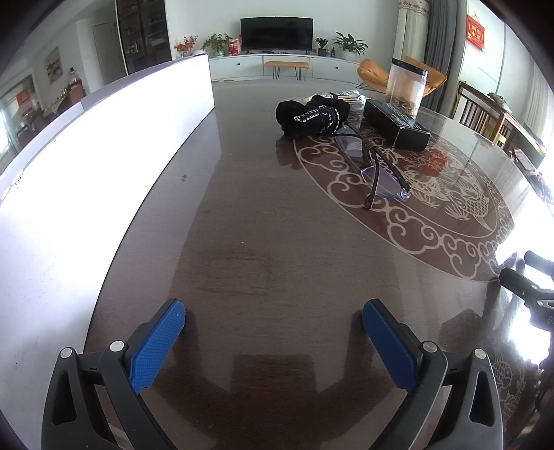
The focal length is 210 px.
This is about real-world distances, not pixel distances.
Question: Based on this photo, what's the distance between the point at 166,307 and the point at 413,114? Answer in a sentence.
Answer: The distance is about 53.3 centimetres.

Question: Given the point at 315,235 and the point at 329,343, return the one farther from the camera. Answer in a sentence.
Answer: The point at 315,235 is more distant.

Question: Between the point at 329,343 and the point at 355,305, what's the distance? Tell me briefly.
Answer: Best guess: 2.8 centimetres.

